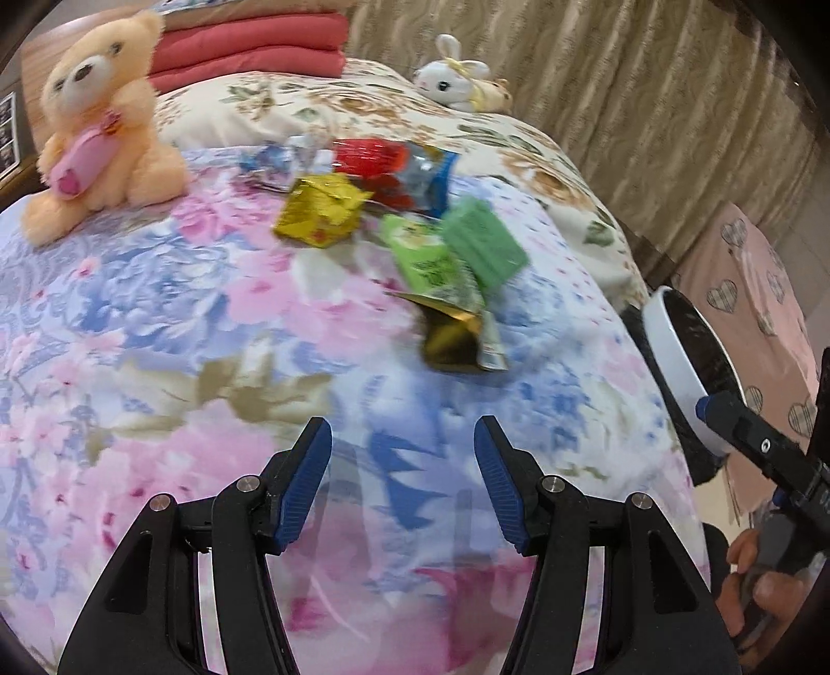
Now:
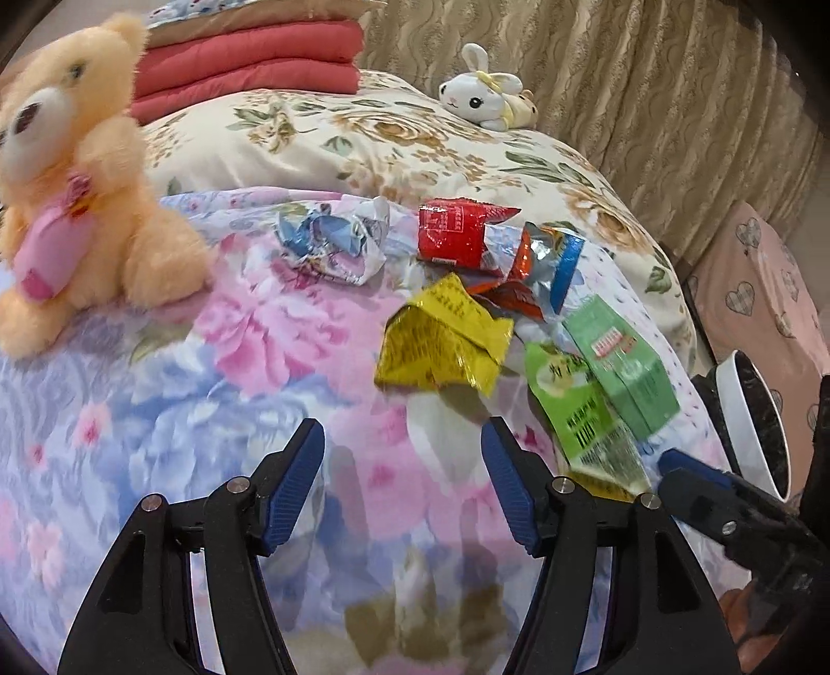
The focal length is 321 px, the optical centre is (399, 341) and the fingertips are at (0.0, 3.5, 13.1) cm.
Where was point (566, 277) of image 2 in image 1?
[442, 180]
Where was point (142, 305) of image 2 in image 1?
[139, 203]
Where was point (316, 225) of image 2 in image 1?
[264, 156]
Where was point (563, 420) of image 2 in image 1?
[411, 262]
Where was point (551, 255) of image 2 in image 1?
[435, 167]
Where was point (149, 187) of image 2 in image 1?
[154, 130]
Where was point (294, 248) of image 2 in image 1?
[246, 168]
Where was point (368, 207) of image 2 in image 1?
[300, 140]
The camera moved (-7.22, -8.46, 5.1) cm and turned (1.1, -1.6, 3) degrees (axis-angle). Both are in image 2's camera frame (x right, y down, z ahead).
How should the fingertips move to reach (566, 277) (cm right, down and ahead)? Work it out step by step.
Same point in image 1: (442, 180)
Lens distortion: too large to triangulate
Estimated depth ≈ 18.1 cm
Right of the camera ≈ 10.6 cm
Down from the camera ≈ -4.1 cm
Offset = (right, down, depth) - fingertips = (10.6, -4.1, 18.1) - (0.0, 3.5, 13.1) = (10.6, -7.6, 5.0) cm
If I closed now, would that point be between the fingertips? no
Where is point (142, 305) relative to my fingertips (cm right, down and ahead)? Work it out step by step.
Same point in image 1: (139, 203)
Lens distortion: too large to triangulate
Estimated depth ≈ 15.2 cm
Right of the camera ≈ -16.1 cm
Down from the camera ≈ -2.3 cm
Offset = (right, down, depth) - fingertips = (-16.1, -2.3, 15.2) - (0.0, 3.5, 13.1) = (-16.1, -5.8, 2.1) cm
If I closed now, would that point be between the fingertips? no
